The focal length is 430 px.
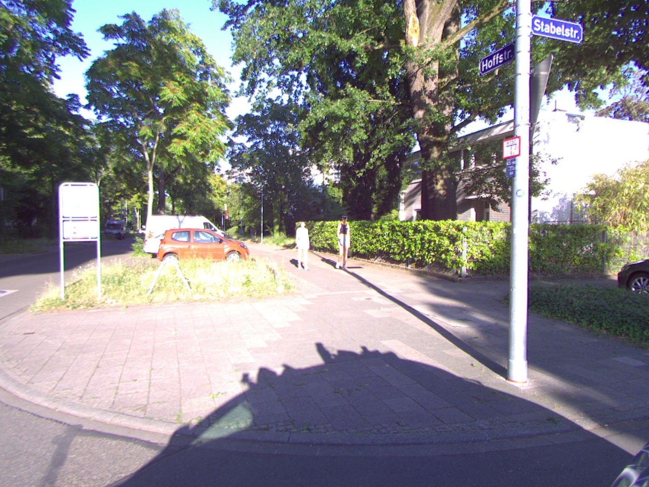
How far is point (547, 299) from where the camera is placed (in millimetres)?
8007

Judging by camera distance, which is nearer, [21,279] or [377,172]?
[21,279]

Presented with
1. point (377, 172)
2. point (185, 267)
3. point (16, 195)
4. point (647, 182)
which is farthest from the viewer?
point (16, 195)

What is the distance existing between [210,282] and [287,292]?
1.81 metres

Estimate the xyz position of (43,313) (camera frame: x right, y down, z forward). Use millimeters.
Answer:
(-5123, 1217, 7684)

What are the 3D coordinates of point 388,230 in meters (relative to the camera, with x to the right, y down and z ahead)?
(2.25, -0.43, 15.18)

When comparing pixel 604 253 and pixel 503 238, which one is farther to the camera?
pixel 604 253

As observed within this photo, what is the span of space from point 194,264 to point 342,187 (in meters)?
13.7

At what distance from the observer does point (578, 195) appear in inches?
590

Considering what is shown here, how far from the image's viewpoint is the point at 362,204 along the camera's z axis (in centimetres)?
2665

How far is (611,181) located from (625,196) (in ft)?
3.01

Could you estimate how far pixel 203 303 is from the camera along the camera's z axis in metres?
8.36

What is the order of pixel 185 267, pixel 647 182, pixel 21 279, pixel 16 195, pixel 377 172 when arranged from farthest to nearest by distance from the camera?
pixel 16 195, pixel 377 172, pixel 647 182, pixel 21 279, pixel 185 267

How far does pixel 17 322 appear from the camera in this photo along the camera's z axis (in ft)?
23.0

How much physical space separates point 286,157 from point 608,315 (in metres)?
32.3

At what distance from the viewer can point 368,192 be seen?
24493 millimetres

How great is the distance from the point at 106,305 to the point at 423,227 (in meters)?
8.90

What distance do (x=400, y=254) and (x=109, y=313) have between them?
374 inches

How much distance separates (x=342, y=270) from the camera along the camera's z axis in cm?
1369

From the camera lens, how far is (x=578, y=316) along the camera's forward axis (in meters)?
7.26

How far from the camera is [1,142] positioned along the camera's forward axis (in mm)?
26427

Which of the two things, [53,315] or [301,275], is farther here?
[301,275]

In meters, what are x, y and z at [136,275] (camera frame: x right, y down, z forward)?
(-4.73, 0.78, 10.71)
